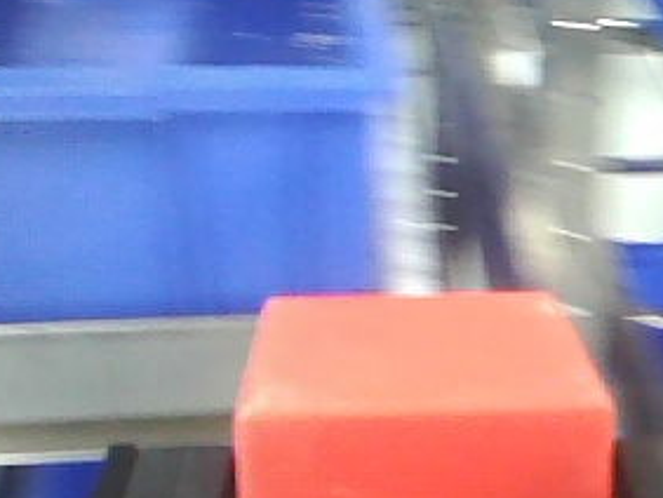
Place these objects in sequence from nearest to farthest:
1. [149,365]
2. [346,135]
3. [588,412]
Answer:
[588,412]
[346,135]
[149,365]

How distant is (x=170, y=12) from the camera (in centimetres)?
96.2

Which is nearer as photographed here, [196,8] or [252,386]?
[252,386]

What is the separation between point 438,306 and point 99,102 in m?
0.46

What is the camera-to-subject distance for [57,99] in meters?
0.56

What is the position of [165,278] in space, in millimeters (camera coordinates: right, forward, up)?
(-90, 645, -16)

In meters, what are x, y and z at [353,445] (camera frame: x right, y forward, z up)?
(0.002, 0.103, -0.017)

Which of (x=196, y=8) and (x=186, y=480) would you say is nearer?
(x=186, y=480)

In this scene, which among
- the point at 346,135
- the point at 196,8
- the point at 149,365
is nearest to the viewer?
the point at 346,135

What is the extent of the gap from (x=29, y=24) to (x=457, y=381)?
35.38 inches

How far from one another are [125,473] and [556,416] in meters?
0.04

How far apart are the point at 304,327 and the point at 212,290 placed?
0.54 meters

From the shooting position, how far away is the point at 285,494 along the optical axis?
0.344 feet

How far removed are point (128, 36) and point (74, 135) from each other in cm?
37.2

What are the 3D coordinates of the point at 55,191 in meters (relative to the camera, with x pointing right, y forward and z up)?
(-0.141, 0.611, 0.030)

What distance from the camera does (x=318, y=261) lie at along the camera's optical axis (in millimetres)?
646

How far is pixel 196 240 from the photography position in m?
0.63

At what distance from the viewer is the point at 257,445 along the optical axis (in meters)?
0.10

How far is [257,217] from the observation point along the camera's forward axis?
0.62 meters

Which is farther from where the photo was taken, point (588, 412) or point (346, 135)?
point (346, 135)

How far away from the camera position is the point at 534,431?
10.3cm

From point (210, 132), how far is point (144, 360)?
15.8 cm

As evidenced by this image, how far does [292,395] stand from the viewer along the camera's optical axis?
104mm
